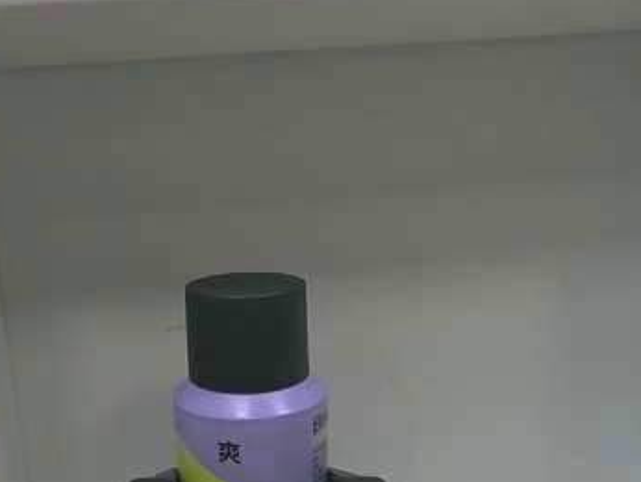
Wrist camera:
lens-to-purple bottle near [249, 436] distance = 189 mm
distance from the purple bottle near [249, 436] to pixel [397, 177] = 134 mm
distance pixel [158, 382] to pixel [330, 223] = 89 mm
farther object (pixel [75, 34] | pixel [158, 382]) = pixel [158, 382]
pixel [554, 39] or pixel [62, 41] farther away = pixel [554, 39]
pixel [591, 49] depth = 306 mm
